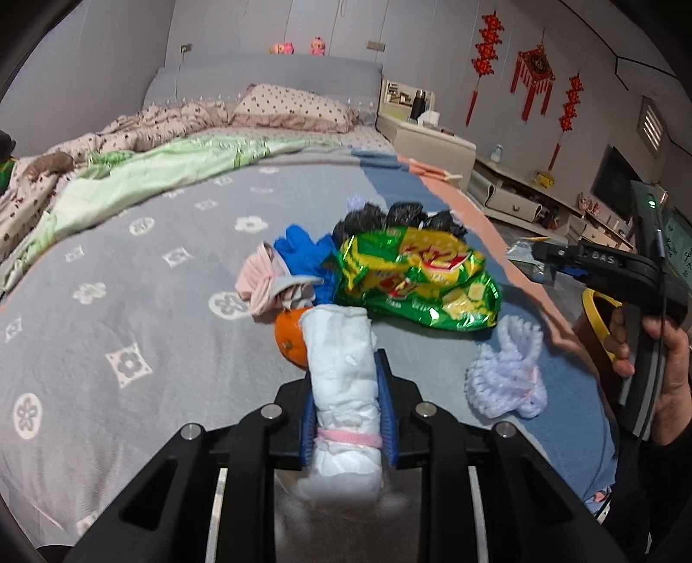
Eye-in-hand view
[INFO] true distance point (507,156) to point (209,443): 311 centimeters.
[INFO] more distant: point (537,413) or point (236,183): Point (236,183).
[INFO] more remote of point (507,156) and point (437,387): Point (507,156).
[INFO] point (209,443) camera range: 6 centimeters.
